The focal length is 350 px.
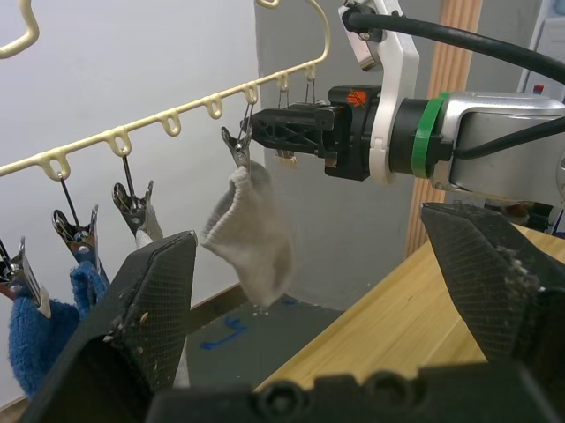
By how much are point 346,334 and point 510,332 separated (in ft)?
1.057

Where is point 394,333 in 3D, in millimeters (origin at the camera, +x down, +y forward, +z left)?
(130, 370, -117)

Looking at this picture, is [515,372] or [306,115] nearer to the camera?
[515,372]

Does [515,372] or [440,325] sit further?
[440,325]

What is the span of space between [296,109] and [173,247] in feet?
0.489

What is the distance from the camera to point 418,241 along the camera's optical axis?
0.521 m

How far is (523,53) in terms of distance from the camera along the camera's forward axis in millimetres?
143

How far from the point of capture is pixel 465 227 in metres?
0.083

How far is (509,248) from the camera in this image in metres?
0.070

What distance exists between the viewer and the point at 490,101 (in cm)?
16.7

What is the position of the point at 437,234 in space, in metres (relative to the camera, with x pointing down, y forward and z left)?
(0.007, 0.099, -0.043)

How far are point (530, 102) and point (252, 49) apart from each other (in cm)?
101.7

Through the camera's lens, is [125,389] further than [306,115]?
No

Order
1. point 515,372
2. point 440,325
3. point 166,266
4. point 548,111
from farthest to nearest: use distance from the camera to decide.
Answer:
1. point 440,325
2. point 548,111
3. point 166,266
4. point 515,372

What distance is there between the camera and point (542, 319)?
0.061m

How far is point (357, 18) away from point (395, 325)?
0.316 meters

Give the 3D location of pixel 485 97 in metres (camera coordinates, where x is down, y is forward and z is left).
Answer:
(-0.057, 0.173, -0.101)

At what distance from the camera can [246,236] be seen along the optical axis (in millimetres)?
243

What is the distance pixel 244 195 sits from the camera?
226mm

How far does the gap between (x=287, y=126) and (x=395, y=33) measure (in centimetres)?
7.6

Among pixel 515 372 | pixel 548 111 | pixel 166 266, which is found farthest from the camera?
pixel 548 111

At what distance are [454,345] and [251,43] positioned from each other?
0.976 meters

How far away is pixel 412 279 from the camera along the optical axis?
1.436 feet
